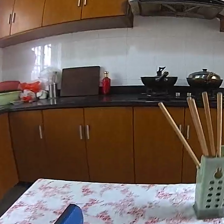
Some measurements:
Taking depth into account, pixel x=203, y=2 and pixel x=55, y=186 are 5.4 ft apart.
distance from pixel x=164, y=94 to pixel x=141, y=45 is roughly 2.0 ft
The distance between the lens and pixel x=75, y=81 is 6.9 ft.
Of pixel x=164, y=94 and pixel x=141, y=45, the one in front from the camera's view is pixel x=164, y=94.
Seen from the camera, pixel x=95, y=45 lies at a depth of 6.8 ft.
